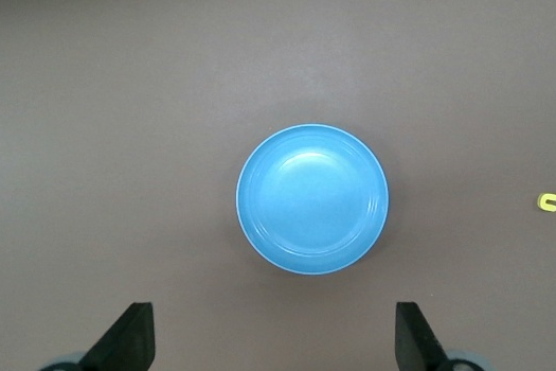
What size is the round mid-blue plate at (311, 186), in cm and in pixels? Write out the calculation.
Physical span ≈ 19.6 cm
Edge pixels: (237, 199), (388, 199)
Apparent span = 388 - 237 = 151 px
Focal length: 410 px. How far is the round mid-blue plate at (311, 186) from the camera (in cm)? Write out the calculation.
Distance from the camera = focal length * physical span / apparent span = 410 * 19.6 / 151 = 53.2 cm
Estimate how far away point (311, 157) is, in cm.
54.9
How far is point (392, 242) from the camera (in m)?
0.559
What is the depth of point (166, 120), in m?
0.556
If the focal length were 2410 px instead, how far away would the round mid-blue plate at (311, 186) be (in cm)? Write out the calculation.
Distance from the camera = focal length * physical span / apparent span = 2410 * 19.6 / 151 = 312.8 cm
